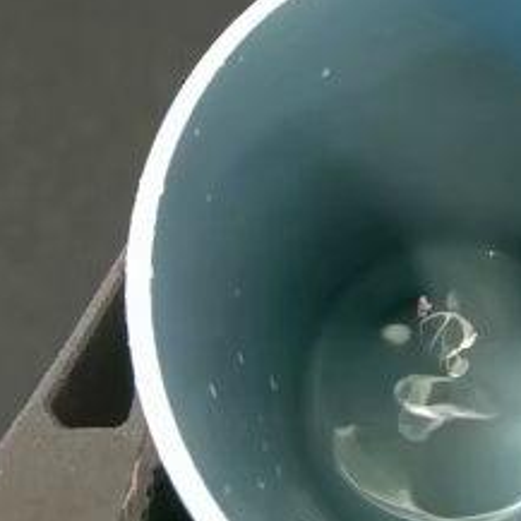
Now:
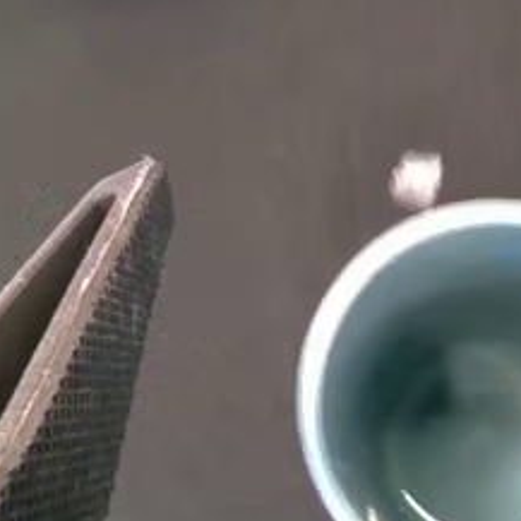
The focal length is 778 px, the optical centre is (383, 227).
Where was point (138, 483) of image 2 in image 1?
hidden
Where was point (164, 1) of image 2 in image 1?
out of view
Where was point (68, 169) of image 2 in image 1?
out of view
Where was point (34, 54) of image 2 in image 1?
out of view
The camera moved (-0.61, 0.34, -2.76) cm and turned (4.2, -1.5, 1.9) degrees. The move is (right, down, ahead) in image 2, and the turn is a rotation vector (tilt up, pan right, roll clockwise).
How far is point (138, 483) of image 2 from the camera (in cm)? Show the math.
In image 1: hidden, so can't triangulate
Depth by eye ~ 23.1 cm
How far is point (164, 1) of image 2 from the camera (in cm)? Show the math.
In image 1: out of view, so can't triangulate
Depth by eye ~ 30.1 cm
